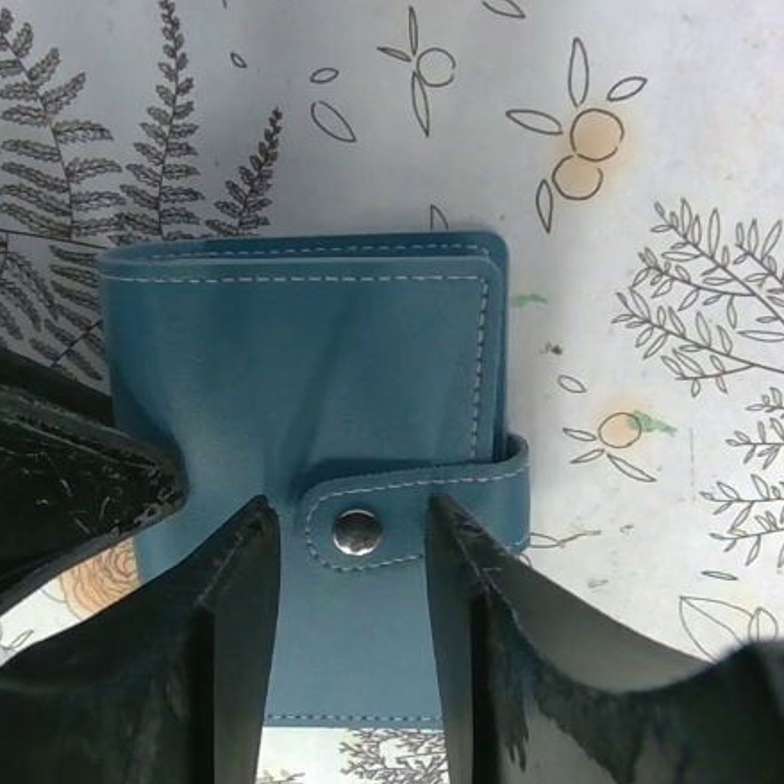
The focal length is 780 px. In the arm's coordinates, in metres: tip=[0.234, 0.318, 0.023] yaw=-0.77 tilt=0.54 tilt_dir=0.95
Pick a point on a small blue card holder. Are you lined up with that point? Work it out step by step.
Small blue card holder: pixel (308, 349)
Spot straight below the gripper: (351, 514)
Error right in the image ≈ -0.007 m
Error up in the image ≈ 0.033 m
Image right, in the arm's axes = (cos(yaw), sin(yaw)) = (cos(-0.77), sin(-0.77)) = (0.718, -0.696)
Image up, in the arm's axes = (-sin(yaw), cos(yaw)) = (0.696, 0.718)
Move = error right × image right + error up × image up = -0.007 × (0.718, -0.696) + 0.033 × (0.696, 0.718) = (0.018, 0.029) m
Goal = tip + move = (0.234, 0.318) + (0.018, 0.029) = (0.252, 0.347) m
Distance to move = √(0.018² + 0.029²) = 0.034 m
Lined up (within 0.02 m)? 0.034 ≥ 0.02, so no
